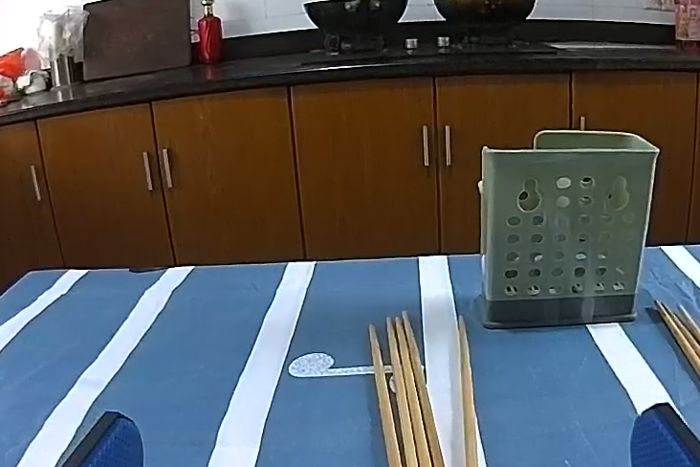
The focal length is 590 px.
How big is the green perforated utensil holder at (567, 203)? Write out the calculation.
Actual size ~ 15.4 cm
Edges: (569, 130), (569, 323)
Apparent size = 323 - 130 = 193 px
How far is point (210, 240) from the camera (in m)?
1.584
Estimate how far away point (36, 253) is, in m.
1.561
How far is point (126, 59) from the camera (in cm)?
184.5
